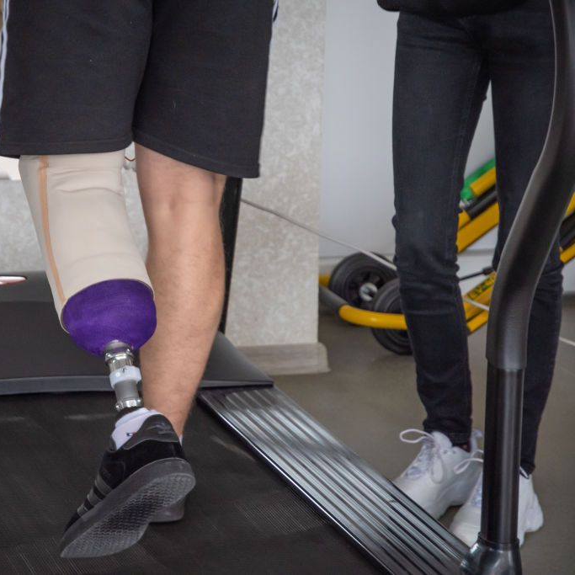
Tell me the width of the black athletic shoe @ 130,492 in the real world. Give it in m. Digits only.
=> 0.10
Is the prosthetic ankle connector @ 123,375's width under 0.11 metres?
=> Yes
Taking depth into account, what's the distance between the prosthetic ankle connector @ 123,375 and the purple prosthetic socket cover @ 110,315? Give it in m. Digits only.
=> 0.09
